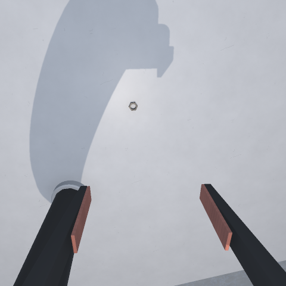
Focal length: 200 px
Camera-to-nut located at (135,108) range in inches? A rough figure will do. Just the number.
17
Pixel (20,180) and the nut located at (135,108): distance in inches? A rough figure will do. Just the number.
13
Estimate the camera's range to pixel (157,253). Answer in inches. A rough figure will do. Just the number.
24
